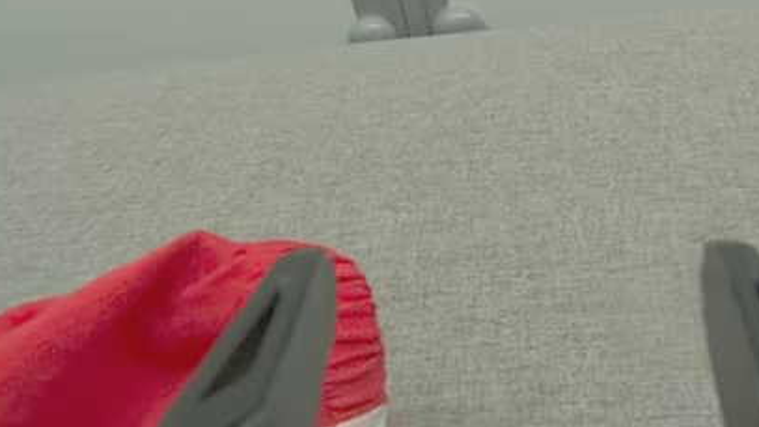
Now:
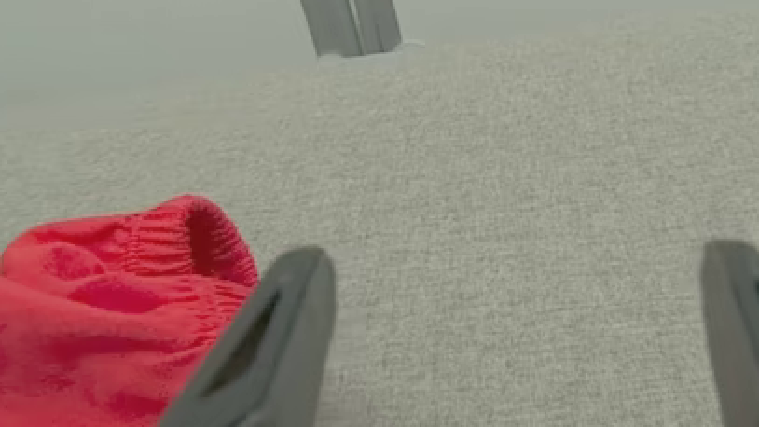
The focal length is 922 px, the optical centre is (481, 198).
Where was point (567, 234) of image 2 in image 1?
[668, 307]
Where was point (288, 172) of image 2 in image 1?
[331, 198]
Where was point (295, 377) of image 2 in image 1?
on the gripper
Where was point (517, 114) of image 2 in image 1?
[598, 135]
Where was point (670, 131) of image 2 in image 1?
out of view
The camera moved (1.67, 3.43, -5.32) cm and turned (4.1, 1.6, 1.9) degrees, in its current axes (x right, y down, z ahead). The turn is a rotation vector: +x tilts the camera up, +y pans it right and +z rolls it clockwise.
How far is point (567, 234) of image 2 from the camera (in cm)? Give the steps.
Match in image 1: (668, 307)
Lens distortion: small
With the camera's turn undone = (668, 307) rotated by (-4.1, -1.6, -1.9) degrees = (648, 368)
Disparity in y = 368 - 234 = 134 px
Pixels from centre = 368 - 198 = 170 px
Depth = (focal length * move down - pixels from centre * move ahead) / disparity = (922 * 3.43 - 170 * (-5.32)) / 134 = (3162.46 - (-904.4)) / 134 = 4066.86 / 134 = 30.3 cm
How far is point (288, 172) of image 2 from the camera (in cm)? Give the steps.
Match in image 1: (331, 198)
Lens distortion: small
With the camera's turn undone = (331, 198) rotated by (-4.1, -1.6, -1.9) degrees = (305, 270)
Disparity in y = 270 - 172 = 98 px
Pixels from centre = 270 - 198 = 72 px
Depth = (focal length * move down - pixels from centre * move ahead) / disparity = (922 * 3.43 - 72 * (-5.32)) / 98 = (3162.46 - (-383.04)) / 98 = 3545.5 / 98 = 36.2 cm
